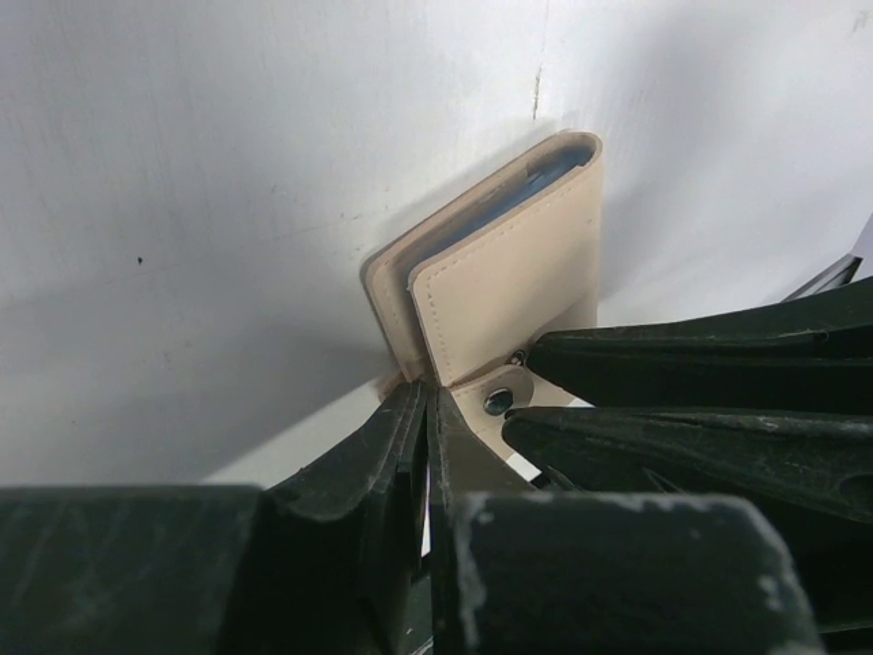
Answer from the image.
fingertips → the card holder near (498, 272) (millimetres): 38
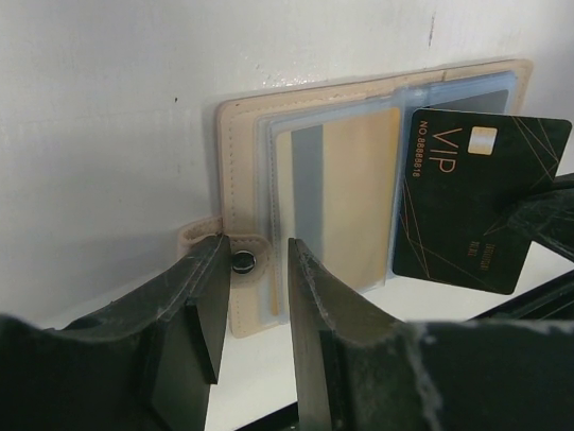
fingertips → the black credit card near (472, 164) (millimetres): 96
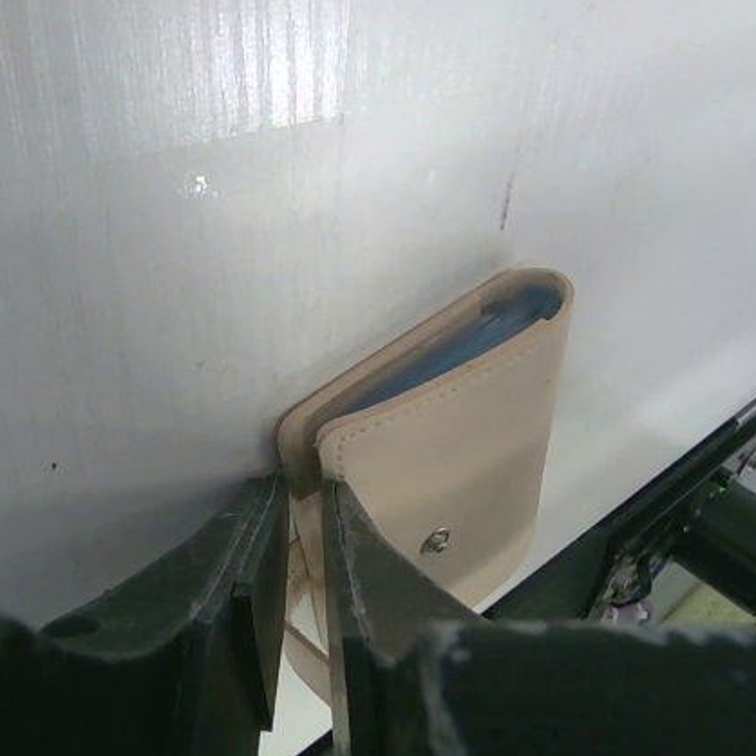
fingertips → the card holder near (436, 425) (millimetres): 32
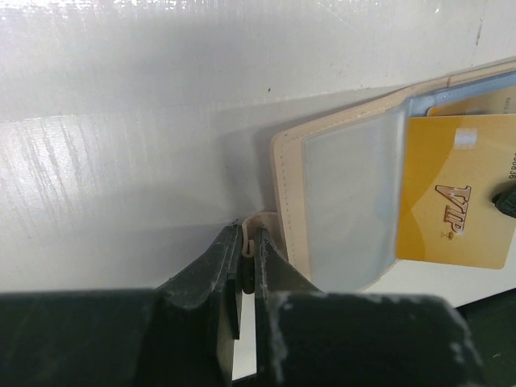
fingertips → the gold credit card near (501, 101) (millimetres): 142
